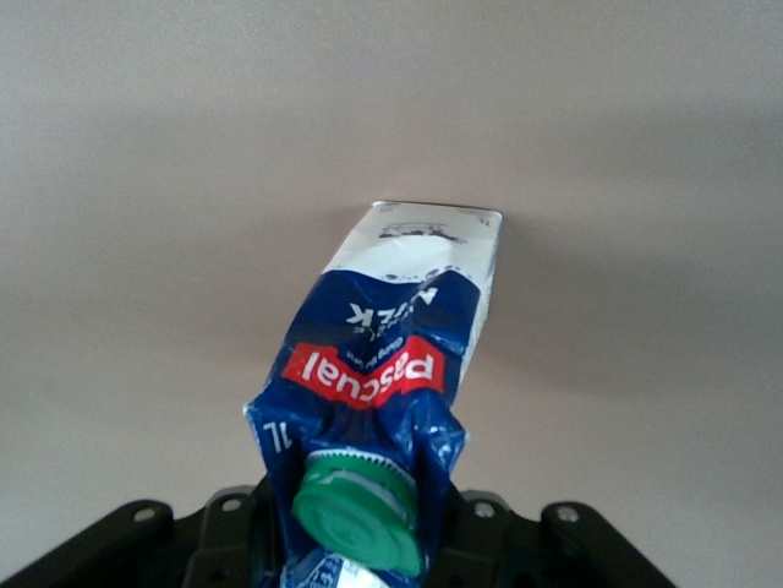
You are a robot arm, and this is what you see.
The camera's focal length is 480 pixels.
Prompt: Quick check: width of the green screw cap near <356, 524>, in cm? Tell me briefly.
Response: roughly 2.7 centimetres

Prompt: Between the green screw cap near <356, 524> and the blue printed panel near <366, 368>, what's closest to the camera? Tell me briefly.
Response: The green screw cap is closest.

